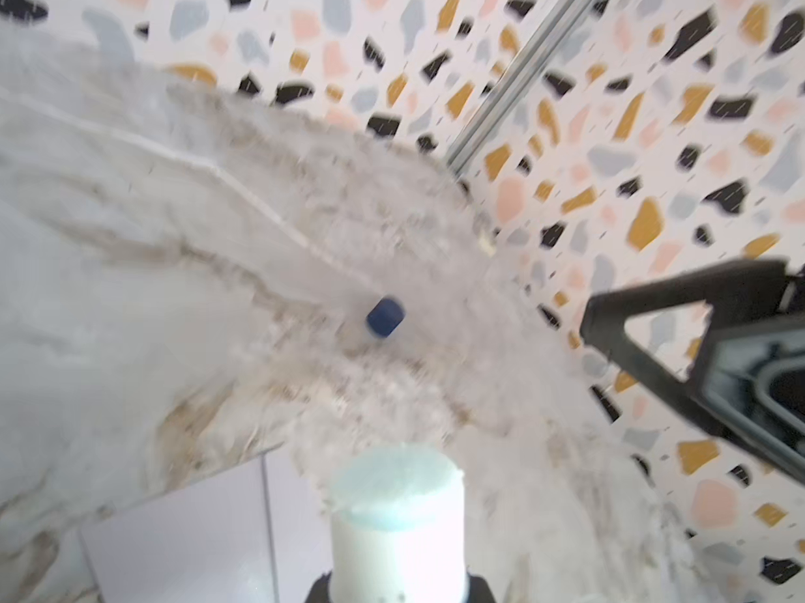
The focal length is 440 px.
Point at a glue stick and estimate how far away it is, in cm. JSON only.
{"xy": [395, 496], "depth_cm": 6.7}
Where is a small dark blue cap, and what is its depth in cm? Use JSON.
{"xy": [386, 314], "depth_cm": 37.3}
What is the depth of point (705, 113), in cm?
53.2
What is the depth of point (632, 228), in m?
0.598
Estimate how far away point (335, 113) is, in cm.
56.1
